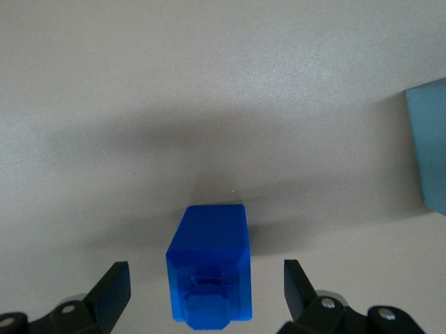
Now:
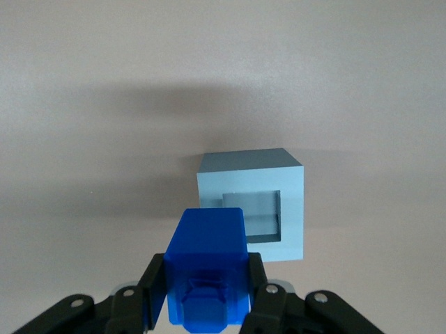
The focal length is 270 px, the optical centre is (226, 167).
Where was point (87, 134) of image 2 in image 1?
[217, 102]
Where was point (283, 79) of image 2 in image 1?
out of view
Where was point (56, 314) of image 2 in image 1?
on the gripper
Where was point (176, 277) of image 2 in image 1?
moved
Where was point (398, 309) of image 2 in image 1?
out of view
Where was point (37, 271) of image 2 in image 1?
[166, 324]
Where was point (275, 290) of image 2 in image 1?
on the gripper
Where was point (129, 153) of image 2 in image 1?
[285, 117]
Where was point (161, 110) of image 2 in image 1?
[328, 37]
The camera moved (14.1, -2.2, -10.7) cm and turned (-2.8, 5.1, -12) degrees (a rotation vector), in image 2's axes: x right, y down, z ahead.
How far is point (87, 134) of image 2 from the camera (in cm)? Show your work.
Same point in image 1: (217, 102)
Lens distortion: small
With the camera's turn undone = (217, 102) rotated by (2.8, -5.1, 12) degrees = (208, 85)
Shift in x = 208 - 87 = 121 px
Pixels from centre = 208 - 226 = -18 px
Depth = (focal length * move right - pixels from centre * move ahead) / shift = (270 * 14.1 - (-18) * (-10.7)) / 121 = (3807 - 192.6) / 121 = 3614.4 / 121 = 29.9 cm
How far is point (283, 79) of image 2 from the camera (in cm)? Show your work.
Same point in image 1: out of view, so can't triangulate
Depth by eye ~ 28.3 cm
